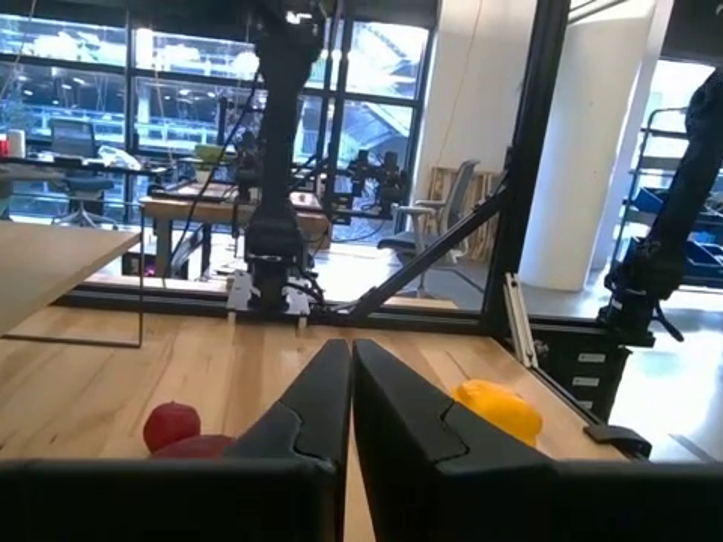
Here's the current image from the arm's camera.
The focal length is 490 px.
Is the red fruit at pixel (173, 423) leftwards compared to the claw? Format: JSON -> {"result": true}
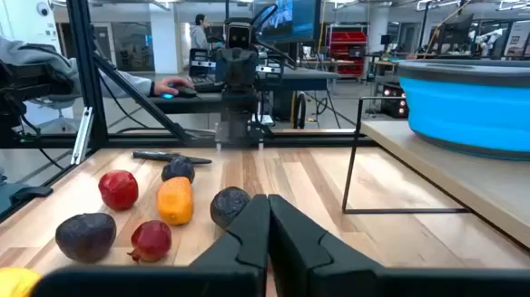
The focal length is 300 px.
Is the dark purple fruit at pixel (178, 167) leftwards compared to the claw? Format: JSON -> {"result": true}
